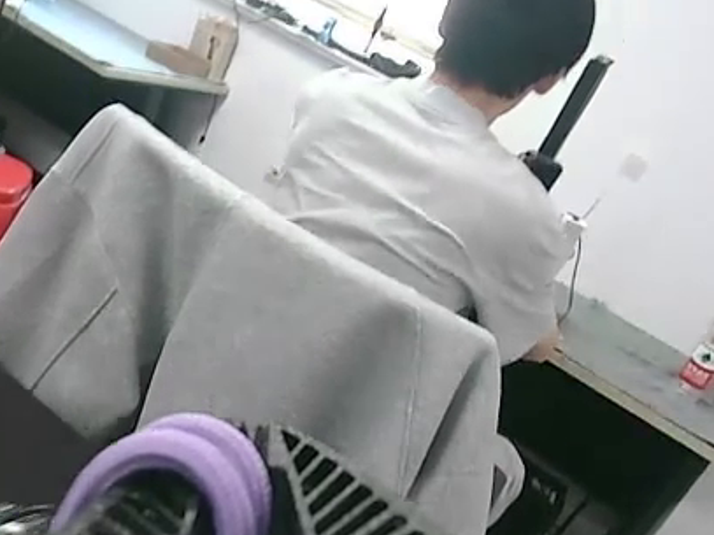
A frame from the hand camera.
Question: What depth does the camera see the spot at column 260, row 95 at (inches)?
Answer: 100.7 inches

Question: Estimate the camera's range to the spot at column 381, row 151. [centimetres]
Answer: 94.2 centimetres

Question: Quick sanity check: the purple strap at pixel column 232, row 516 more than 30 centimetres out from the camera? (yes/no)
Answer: no

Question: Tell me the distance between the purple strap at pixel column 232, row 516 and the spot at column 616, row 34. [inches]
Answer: 85.2 inches

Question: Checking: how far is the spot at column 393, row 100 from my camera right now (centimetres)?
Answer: 97.1 centimetres

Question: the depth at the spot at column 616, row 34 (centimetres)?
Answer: 206.7 centimetres

